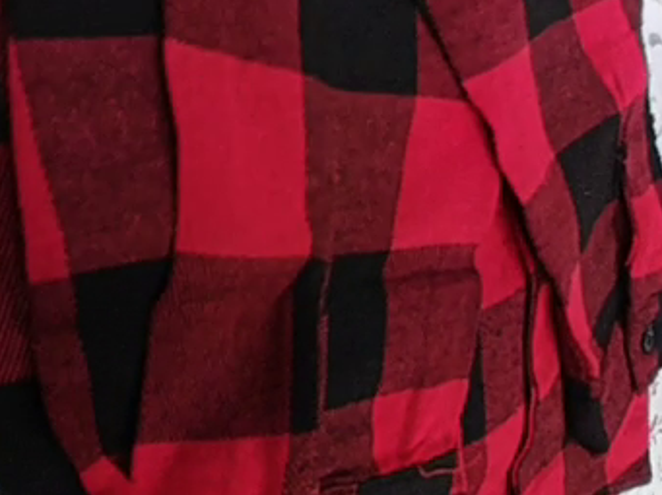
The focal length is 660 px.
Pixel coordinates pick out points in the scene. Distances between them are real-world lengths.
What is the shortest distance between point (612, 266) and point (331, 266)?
143mm

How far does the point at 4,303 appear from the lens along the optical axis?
0.098 m

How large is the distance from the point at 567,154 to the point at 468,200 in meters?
0.054

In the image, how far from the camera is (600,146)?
209mm

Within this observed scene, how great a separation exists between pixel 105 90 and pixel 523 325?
145 millimetres

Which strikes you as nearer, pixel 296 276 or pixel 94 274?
pixel 94 274

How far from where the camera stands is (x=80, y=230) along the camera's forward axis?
98 millimetres

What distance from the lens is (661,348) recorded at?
0.854 feet

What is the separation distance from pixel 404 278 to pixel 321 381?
34 millimetres

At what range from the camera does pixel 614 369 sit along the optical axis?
0.780ft

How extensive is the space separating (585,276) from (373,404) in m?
0.103

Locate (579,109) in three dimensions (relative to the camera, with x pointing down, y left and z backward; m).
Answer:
(-0.044, -0.081, -0.202)

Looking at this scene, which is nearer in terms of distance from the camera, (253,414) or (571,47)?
(253,414)

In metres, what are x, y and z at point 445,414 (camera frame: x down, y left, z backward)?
(0.044, -0.031, -0.171)

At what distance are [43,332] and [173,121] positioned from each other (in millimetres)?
41

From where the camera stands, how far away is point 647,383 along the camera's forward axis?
256mm

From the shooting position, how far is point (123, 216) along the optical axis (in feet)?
0.335

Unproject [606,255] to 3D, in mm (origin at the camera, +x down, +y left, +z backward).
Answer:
(3, -102, -231)

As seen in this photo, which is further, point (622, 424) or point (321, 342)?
point (622, 424)

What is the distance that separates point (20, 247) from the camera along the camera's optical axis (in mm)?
96

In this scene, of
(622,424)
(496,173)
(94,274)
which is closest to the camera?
(94,274)

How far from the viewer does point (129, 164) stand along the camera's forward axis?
4.02 inches

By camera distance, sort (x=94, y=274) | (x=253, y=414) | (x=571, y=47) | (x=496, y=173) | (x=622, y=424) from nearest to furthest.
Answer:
(x=94, y=274) → (x=253, y=414) → (x=496, y=173) → (x=571, y=47) → (x=622, y=424)
